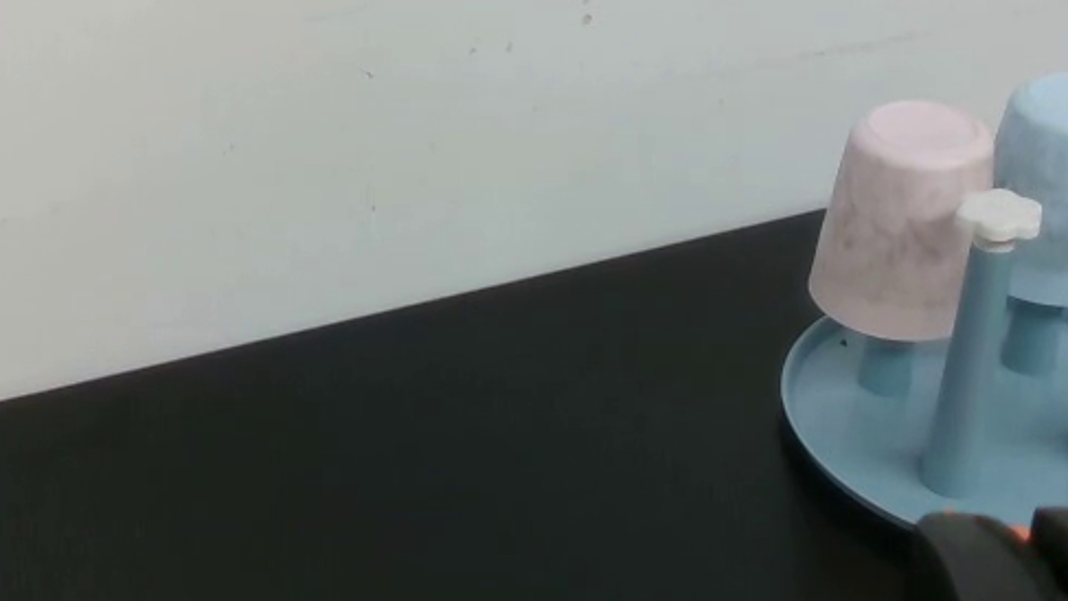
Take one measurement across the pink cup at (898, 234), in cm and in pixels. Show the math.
Physical span ≈ 10.6 cm
Endpoints: (870, 336), (936, 104)
Apparent span = √((936 − 870)² + (336 − 104)²) = 241 px
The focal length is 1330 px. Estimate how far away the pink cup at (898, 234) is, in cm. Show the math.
Depth = focal length × physical span / apparent span = 1330 × 10.6 / 241 = 58.5 cm
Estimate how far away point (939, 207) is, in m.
0.551
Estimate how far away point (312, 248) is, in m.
0.687
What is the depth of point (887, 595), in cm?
53.7
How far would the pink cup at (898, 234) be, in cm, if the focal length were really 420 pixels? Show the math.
Depth = focal length × physical span / apparent span = 420 × 10.6 / 241 = 18.5 cm
